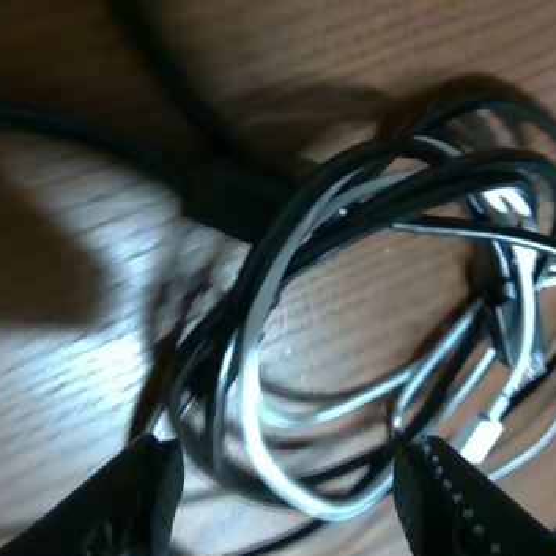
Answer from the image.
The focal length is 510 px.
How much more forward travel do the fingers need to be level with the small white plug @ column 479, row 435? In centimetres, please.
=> 6.8 centimetres.
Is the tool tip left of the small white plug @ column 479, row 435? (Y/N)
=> Y.
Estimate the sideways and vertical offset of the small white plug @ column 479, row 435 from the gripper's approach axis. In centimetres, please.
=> Right 6.7 centimetres; down 5.5 centimetres.
